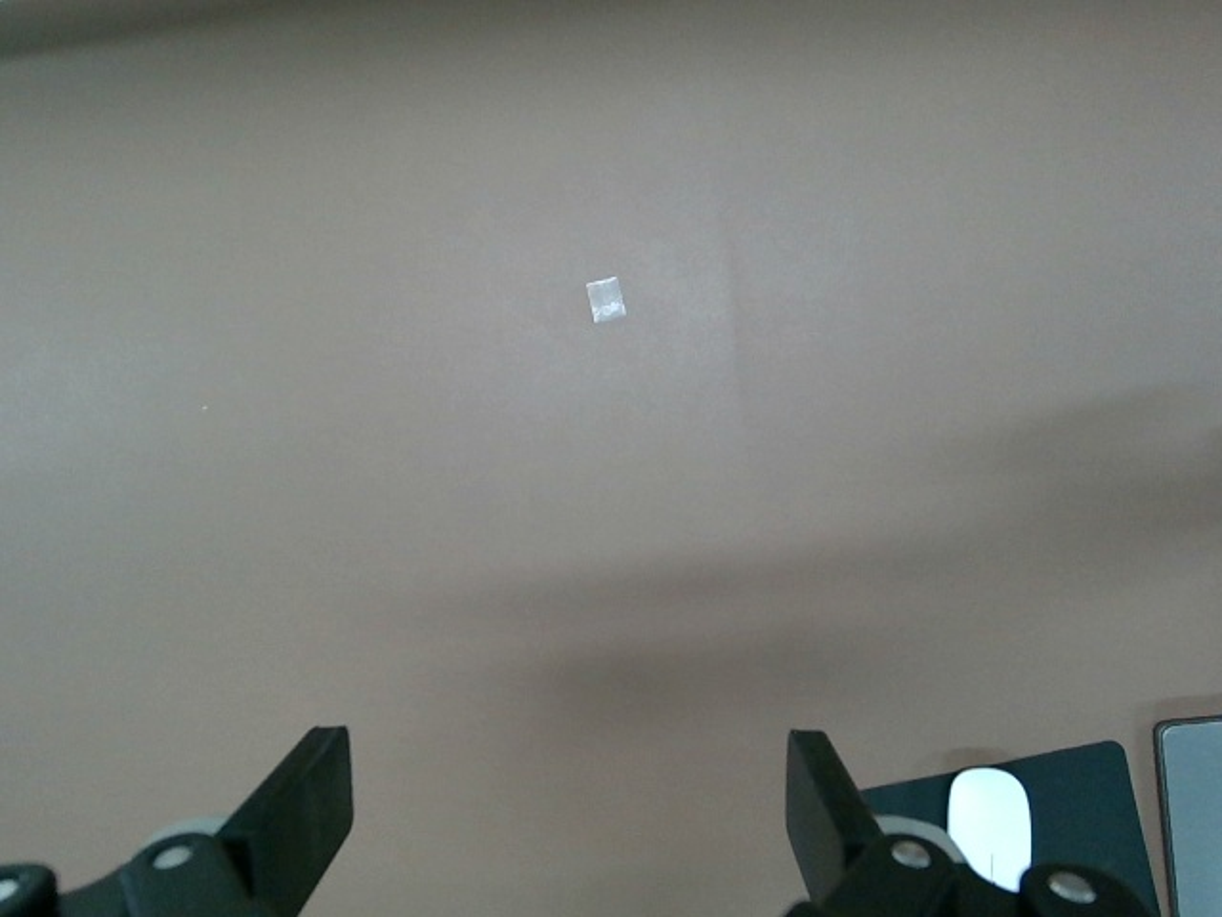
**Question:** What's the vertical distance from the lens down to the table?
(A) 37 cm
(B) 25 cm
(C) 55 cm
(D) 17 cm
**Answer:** C

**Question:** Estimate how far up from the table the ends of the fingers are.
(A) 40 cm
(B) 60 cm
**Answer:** A

